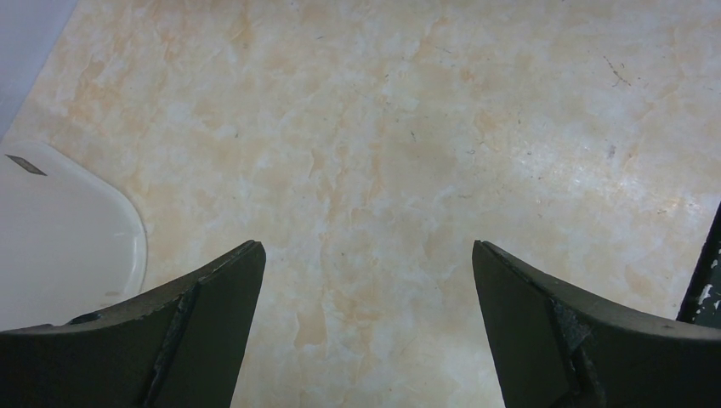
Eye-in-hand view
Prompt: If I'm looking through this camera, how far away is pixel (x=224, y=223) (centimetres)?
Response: 35.4 centimeters

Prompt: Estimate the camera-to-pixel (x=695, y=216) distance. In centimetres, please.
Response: 26.5 centimeters

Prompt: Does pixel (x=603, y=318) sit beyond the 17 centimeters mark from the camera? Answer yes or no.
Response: no

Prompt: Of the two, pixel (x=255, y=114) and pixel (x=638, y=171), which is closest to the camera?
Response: pixel (x=638, y=171)

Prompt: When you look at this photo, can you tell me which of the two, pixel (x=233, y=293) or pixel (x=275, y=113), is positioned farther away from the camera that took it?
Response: pixel (x=275, y=113)

